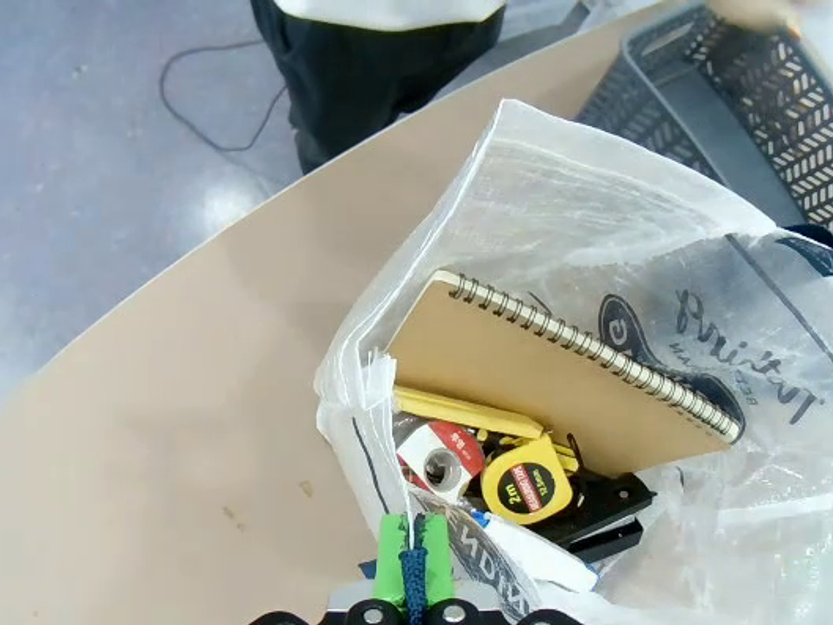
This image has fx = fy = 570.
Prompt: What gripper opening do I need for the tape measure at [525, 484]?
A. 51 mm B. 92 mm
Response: A. 51 mm

